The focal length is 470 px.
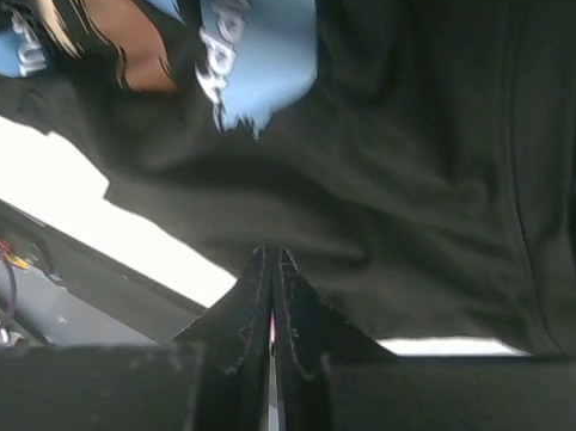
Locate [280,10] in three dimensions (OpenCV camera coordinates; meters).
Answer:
(-0.003, -0.066, 0.148)

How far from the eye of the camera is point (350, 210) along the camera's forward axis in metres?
0.214

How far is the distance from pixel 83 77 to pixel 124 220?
134mm

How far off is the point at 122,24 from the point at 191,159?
0.065 m

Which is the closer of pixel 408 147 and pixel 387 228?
pixel 408 147

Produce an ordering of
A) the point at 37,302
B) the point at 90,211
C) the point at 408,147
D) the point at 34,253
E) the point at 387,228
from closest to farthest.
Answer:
the point at 408,147
the point at 387,228
the point at 90,211
the point at 34,253
the point at 37,302

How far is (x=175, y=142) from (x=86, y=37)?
2.43 inches

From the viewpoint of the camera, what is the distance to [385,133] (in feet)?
0.550

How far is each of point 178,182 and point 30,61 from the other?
0.299 ft

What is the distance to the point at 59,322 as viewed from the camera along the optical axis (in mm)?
710

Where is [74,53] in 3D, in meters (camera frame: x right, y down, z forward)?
(-0.102, -0.078, 0.214)

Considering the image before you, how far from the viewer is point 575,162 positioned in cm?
14.9

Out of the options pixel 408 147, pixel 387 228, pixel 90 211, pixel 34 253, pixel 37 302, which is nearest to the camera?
pixel 408 147

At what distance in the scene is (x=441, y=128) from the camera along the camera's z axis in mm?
160

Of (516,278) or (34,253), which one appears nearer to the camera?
(516,278)

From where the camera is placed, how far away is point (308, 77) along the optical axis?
16.0 cm

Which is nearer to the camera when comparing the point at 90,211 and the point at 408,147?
the point at 408,147

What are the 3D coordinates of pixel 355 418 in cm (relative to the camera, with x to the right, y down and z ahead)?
(0.5, 1.4, 3.4)

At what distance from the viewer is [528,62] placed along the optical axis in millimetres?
132

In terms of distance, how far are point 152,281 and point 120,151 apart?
0.639 ft

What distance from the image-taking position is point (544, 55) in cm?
12.8

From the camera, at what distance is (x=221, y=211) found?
228 mm

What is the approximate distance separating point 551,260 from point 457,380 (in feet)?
0.544
